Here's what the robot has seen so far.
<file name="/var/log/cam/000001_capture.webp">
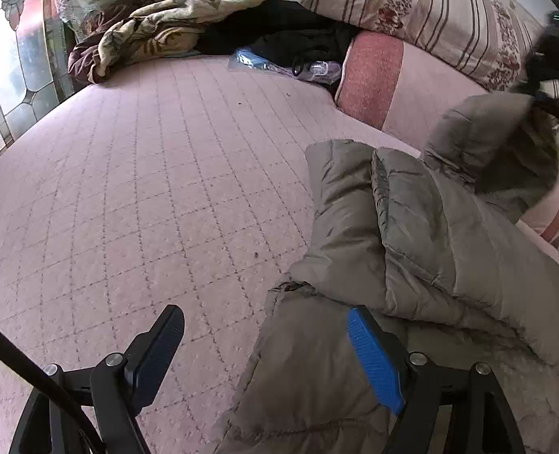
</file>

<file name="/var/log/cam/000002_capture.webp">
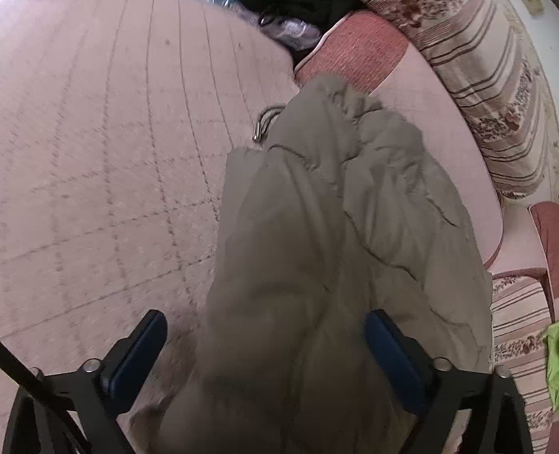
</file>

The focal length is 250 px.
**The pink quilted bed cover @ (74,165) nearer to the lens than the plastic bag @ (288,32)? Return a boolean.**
true

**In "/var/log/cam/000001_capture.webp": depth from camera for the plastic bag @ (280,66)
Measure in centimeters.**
44.6

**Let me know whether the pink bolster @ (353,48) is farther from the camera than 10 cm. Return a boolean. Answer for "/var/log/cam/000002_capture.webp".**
true

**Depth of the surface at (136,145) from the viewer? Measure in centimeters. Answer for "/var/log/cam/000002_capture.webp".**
13.7

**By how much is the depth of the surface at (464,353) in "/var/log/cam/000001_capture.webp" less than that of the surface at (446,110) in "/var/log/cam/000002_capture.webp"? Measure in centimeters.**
20.0

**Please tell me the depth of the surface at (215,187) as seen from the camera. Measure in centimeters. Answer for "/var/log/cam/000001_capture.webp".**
23.5

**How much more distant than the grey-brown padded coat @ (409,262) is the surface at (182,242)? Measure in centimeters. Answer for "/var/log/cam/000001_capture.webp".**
3.3

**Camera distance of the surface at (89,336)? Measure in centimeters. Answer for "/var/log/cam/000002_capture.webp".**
8.6

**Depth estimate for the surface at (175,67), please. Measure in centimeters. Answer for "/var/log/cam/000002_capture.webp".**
17.9

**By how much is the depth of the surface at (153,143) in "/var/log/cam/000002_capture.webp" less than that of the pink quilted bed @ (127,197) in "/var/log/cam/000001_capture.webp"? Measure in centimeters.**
5.9

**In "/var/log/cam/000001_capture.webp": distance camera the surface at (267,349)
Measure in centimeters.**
12.6

